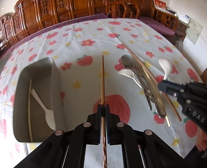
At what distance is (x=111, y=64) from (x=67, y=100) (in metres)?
0.15

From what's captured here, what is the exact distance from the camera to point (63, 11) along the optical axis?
2.574ft

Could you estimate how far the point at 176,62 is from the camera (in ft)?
0.92

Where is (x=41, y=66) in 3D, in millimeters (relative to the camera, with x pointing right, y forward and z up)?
(-182, 219, 51)

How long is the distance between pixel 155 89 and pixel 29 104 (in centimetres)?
33.9

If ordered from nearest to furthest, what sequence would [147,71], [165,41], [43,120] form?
1. [43,120]
2. [147,71]
3. [165,41]

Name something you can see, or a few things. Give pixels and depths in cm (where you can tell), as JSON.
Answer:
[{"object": "white plastic fork", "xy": [44, 109], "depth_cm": 17.8}, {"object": "metal tray", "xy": [55, 72], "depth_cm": 19.8}, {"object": "copper chopstick", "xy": [102, 78]}, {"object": "pale chopstick", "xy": [29, 109], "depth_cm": 17.5}]

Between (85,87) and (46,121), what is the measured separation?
13.0cm

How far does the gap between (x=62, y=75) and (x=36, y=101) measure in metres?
0.11

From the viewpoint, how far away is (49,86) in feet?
0.71

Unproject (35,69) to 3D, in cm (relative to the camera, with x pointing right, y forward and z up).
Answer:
(-20.7, 21.4, 4.4)

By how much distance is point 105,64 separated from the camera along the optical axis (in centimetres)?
26.0

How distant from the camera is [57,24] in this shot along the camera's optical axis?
81.3cm

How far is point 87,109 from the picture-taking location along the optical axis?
0.19m

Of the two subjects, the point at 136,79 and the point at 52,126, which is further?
the point at 136,79

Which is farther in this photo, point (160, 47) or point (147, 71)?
point (160, 47)

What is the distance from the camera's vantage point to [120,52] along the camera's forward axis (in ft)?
0.96

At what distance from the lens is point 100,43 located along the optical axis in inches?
12.74
